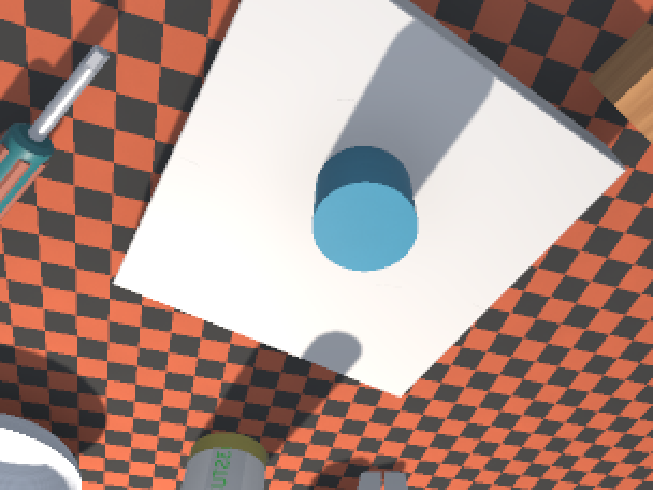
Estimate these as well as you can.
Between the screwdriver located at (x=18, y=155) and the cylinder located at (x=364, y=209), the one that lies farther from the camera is the screwdriver.
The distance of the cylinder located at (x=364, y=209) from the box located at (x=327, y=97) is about 0.056 metres.
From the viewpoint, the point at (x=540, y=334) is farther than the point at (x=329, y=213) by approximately 0.132 metres.
